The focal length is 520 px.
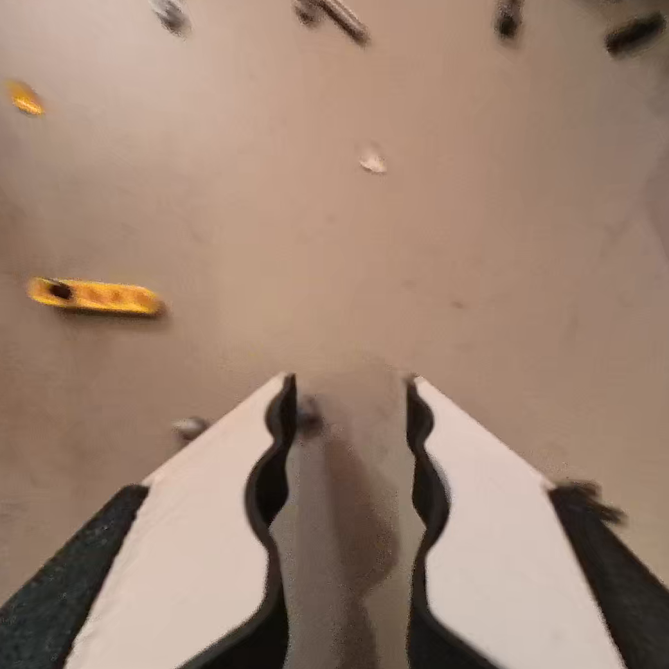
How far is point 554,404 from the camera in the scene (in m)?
0.168

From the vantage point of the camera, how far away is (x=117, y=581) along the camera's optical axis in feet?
0.234

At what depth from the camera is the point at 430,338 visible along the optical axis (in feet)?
0.574

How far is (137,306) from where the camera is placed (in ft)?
0.587

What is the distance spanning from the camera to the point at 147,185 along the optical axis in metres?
0.191

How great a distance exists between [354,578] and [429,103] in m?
0.160

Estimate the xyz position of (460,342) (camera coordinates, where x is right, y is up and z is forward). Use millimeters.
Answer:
(43, -5, 174)

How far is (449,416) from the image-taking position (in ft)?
0.368

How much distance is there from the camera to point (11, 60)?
201mm

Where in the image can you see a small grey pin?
[188,426]

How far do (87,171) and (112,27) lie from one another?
0.158 ft

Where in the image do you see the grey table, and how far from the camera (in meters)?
(409,249), 0.181 meters

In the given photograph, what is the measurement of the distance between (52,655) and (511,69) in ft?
0.660

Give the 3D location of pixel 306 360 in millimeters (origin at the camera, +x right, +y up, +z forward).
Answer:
(-9, -11, 177)

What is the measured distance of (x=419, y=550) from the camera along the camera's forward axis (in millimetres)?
158
